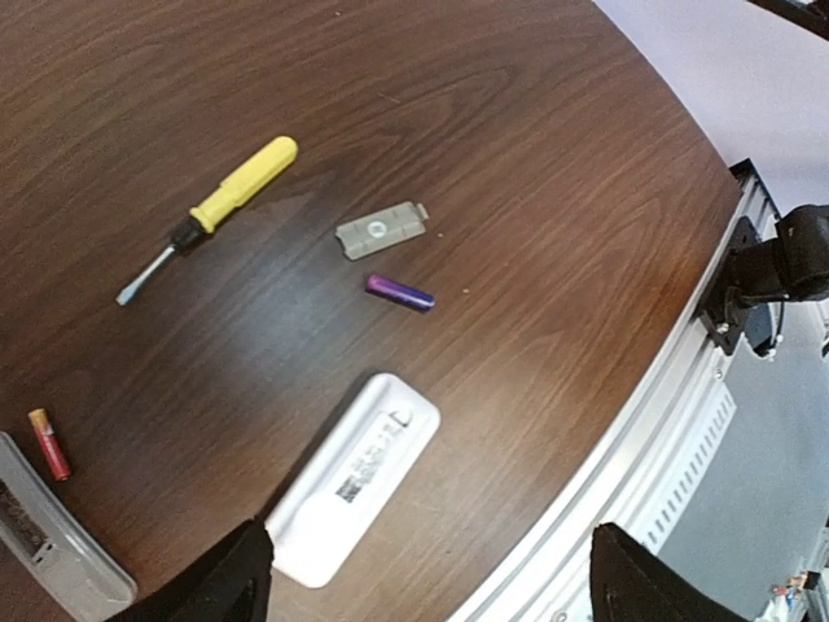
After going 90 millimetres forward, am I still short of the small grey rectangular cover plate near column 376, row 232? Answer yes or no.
yes
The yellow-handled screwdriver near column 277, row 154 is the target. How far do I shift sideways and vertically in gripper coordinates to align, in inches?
3.8 inches to the left; 3.2 inches up
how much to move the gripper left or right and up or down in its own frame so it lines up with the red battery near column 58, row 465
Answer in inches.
8.4 inches to the left; 2.5 inches down
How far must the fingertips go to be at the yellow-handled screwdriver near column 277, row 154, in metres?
0.245 metres
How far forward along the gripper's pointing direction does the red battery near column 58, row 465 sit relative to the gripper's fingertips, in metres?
0.066 metres
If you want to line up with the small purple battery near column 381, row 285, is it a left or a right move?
left
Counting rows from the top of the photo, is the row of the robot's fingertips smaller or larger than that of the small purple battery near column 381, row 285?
larger
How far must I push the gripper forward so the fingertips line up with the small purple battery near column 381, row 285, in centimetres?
18.9 centimetres
